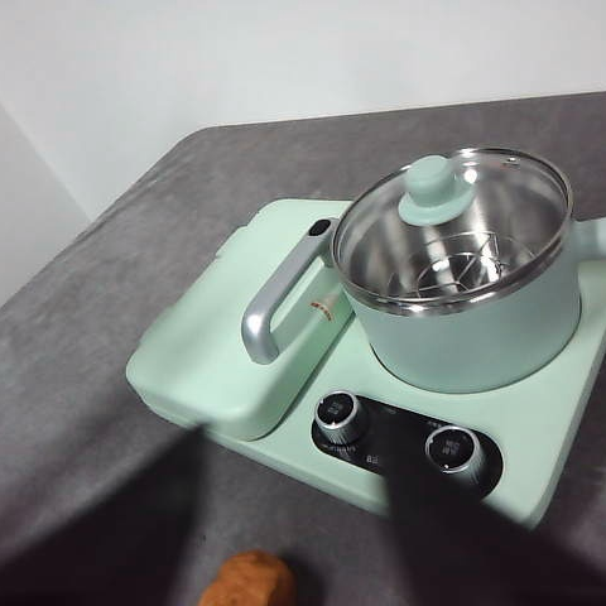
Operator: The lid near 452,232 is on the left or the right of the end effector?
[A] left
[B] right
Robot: [B]
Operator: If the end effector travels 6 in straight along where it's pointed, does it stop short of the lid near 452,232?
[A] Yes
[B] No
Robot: [A]
